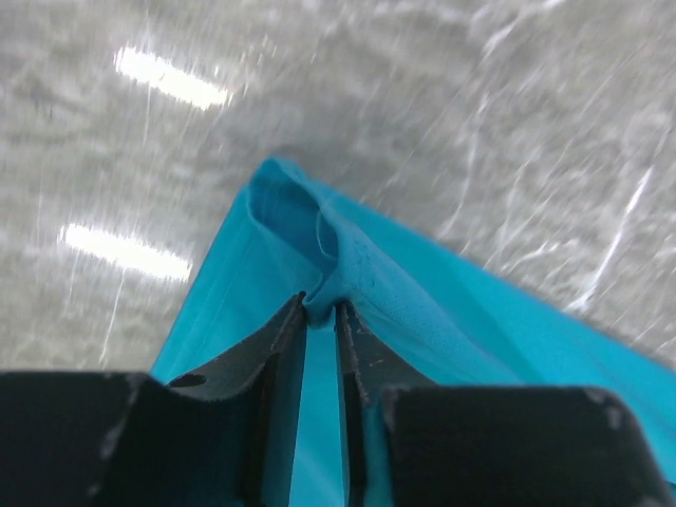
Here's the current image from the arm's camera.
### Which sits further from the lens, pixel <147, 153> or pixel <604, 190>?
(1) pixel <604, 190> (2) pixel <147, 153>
1

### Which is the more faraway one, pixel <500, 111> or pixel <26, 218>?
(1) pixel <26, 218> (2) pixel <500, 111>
2

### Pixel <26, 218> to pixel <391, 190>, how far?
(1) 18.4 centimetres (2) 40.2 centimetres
1

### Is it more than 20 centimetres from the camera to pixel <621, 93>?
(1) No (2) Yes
2

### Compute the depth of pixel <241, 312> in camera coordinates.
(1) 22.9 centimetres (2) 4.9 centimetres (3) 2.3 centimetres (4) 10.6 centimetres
1

